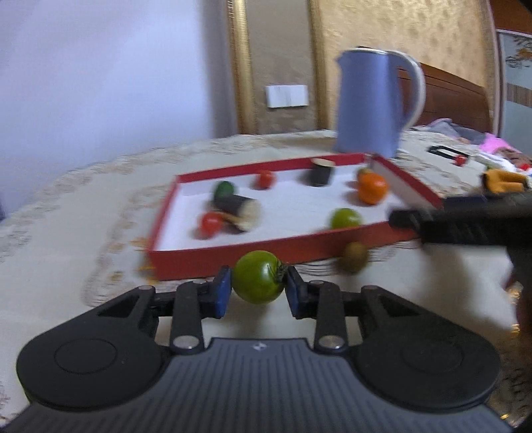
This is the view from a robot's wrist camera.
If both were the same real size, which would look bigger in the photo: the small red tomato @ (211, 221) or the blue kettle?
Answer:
The small red tomato.
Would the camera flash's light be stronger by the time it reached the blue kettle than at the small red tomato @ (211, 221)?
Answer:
No.
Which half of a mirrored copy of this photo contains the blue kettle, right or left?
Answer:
Left.
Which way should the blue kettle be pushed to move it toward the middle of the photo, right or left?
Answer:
Left.
